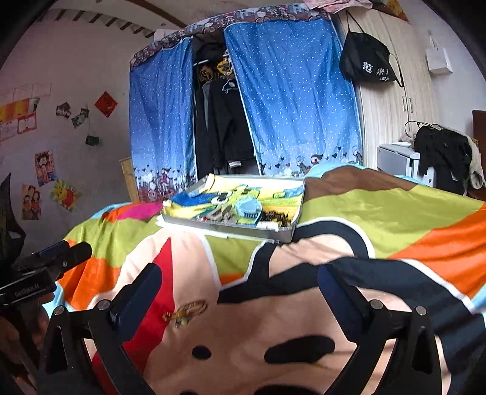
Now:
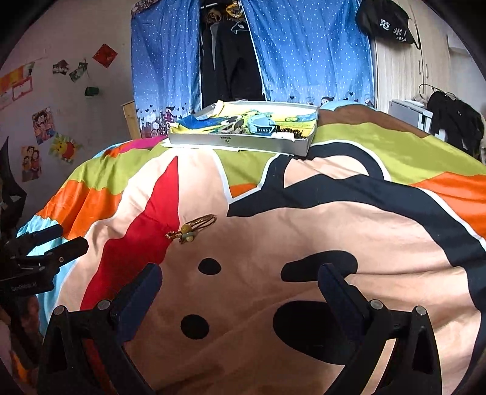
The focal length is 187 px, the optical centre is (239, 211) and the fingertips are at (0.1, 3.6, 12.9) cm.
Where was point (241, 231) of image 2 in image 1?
[229, 317]
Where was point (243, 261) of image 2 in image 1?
[231, 345]
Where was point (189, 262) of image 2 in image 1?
[184, 347]
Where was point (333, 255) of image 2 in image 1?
[313, 338]
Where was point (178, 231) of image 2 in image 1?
[174, 312]
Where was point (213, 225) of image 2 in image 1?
[204, 311]
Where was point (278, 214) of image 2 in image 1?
[263, 302]
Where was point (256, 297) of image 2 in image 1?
[242, 378]
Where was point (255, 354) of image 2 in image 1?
out of view
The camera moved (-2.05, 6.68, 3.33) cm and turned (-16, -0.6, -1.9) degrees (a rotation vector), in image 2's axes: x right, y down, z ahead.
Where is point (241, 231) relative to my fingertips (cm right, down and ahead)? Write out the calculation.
Match in image 1: (229, 317)
Lens distortion: too large to triangulate
Estimated depth ≈ 29.5 cm
Right of the camera ≈ 0.2 cm
Down from the camera ≈ 3.0 cm
From the fingertips = (right, down, depth) - fingertips = (0.2, 3.0, 29.5) - (0.1, 3.6, 12.9) = (0.1, -0.6, 16.6) cm
Is that point where the fingertips would close? no
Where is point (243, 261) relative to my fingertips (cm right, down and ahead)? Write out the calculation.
Match in image 1: (231, 345)
Lens distortion: too large to triangulate
Estimated depth ≈ 25.7 cm
Right of the camera = (x - centre x) * depth / focal length = (243 - 239) * 25.7 / 187 = 0.5 cm
Down from the camera = (y - centre y) * depth / focal length = (261 - 211) * 25.7 / 187 = 6.9 cm
From the fingertips = (right, down, depth) - fingertips = (0.5, 6.9, 25.7) - (0.1, 3.6, 12.9) = (0.4, 3.3, 12.8) cm
Is that point where the fingertips would close? no
